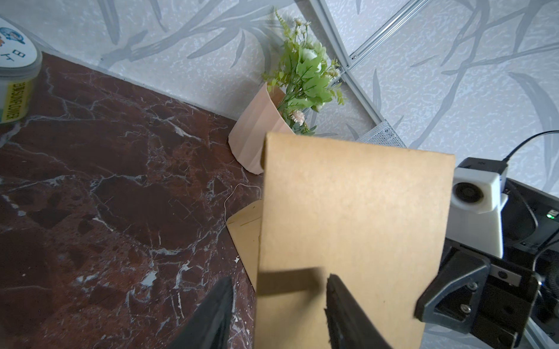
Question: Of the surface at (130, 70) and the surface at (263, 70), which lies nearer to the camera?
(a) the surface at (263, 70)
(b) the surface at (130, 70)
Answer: b

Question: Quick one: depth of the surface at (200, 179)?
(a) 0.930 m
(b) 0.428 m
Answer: b

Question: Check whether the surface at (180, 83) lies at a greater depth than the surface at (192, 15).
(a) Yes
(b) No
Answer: a

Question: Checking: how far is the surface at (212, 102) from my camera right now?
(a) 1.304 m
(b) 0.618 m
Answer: b

